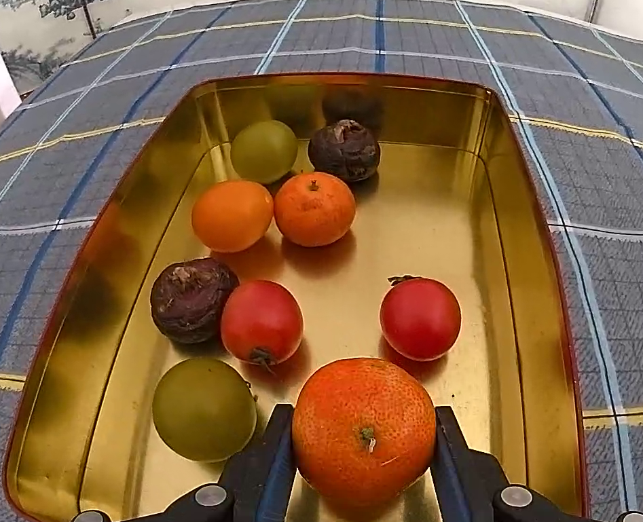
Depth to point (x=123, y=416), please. 15.6 cm.
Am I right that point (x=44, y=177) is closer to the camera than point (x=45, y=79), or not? Yes.
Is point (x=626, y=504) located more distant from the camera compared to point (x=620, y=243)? No.
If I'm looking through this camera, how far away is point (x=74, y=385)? 14.0 cm.
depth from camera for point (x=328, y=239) 19.1 cm.
